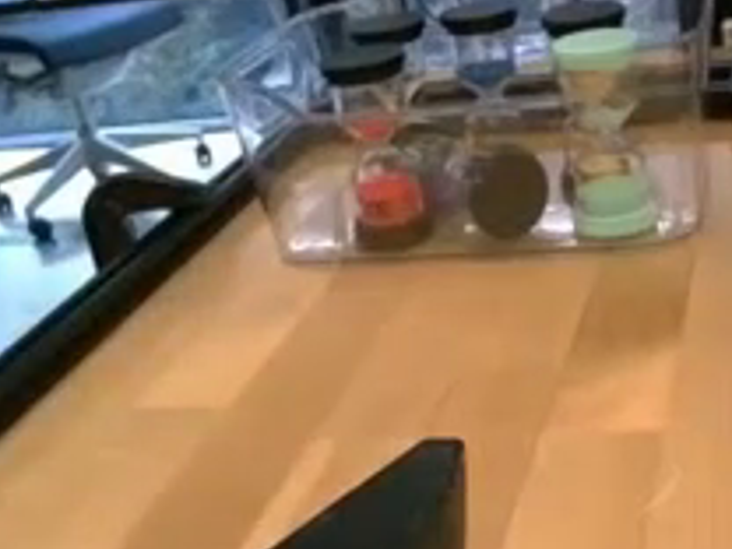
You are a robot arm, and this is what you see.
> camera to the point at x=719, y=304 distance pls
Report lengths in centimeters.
49.8 centimeters
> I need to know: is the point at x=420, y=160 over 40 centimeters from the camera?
Yes
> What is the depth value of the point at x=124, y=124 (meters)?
3.842 meters
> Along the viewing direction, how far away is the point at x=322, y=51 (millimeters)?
676 millimeters
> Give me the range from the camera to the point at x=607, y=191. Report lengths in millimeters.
567 millimeters
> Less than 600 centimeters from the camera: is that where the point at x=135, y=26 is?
Yes
